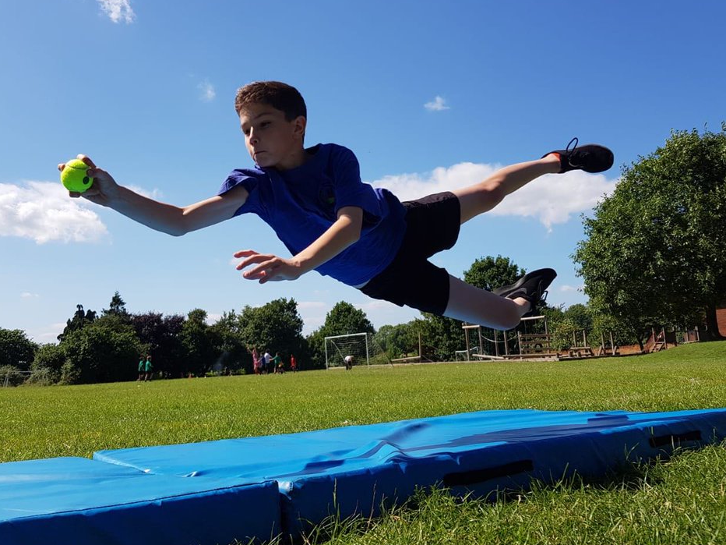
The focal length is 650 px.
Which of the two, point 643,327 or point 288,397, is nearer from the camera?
point 288,397

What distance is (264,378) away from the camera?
27.7 meters

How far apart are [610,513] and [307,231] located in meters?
2.33

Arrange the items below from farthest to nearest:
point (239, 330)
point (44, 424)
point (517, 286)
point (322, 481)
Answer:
1. point (239, 330)
2. point (44, 424)
3. point (517, 286)
4. point (322, 481)

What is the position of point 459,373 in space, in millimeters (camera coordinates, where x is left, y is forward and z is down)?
(-2987, 20505, 3119)

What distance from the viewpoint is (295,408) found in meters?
9.89

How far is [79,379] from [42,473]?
125 ft

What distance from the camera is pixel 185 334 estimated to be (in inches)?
2253

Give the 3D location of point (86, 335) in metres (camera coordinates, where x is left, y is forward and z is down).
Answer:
(16.45, 38.49, 3.75)

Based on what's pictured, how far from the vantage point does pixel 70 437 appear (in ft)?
24.0

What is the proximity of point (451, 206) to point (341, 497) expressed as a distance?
8.38 ft

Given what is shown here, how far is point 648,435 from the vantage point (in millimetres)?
3655

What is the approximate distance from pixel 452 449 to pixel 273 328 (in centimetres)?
7373

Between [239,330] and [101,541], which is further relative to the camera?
[239,330]

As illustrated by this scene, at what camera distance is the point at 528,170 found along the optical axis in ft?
16.4

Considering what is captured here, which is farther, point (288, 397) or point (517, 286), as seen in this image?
point (288, 397)

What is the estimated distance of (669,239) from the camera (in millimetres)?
30447

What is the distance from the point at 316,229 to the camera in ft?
13.4

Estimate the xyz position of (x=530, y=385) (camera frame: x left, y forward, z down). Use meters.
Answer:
(-3.08, 12.30, 2.08)

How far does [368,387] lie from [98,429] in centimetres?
797

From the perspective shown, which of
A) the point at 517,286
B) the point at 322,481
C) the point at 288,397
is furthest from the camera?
the point at 288,397

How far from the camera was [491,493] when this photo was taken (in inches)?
118

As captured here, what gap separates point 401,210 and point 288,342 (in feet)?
239
